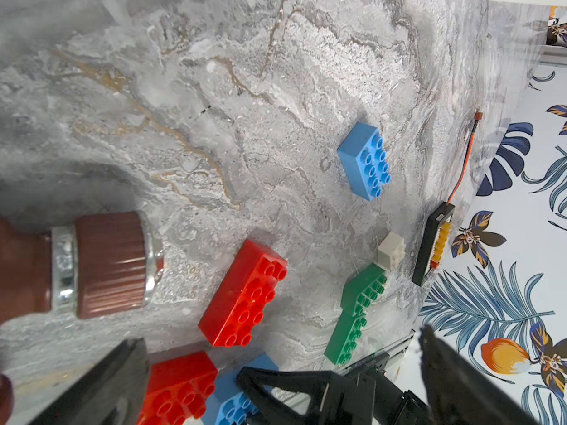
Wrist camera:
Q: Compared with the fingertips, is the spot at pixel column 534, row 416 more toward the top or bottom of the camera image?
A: bottom
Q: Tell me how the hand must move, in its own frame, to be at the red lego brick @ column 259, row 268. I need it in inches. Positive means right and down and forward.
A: [-0.6, 1.8, 3.6]
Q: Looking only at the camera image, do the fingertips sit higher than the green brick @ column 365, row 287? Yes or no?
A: no
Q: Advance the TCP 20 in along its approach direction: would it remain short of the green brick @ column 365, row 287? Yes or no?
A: no
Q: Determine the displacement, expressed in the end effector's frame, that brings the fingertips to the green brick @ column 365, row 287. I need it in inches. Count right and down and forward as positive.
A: [3.7, 6.8, 8.1]
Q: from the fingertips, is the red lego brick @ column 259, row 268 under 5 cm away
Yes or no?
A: no
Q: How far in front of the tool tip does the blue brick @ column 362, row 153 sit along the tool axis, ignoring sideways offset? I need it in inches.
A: 6.3
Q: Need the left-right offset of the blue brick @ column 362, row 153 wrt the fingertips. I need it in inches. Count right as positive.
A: 2.4
